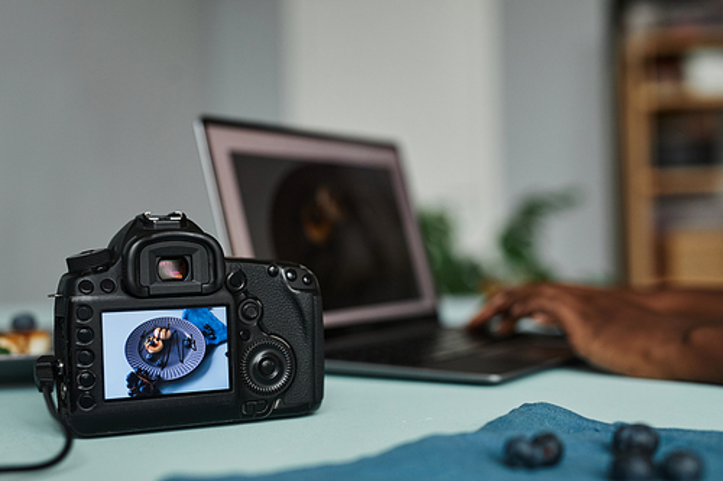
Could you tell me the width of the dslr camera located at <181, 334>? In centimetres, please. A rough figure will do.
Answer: 15 cm
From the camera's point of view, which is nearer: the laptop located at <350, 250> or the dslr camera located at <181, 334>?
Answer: The dslr camera
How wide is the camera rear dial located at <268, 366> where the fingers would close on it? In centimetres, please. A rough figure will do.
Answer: 3 cm
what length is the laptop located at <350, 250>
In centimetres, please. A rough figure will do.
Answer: 35 cm
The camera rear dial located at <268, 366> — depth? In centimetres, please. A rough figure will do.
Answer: 62 cm
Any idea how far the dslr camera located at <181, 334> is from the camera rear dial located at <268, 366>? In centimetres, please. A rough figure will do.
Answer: 5 cm
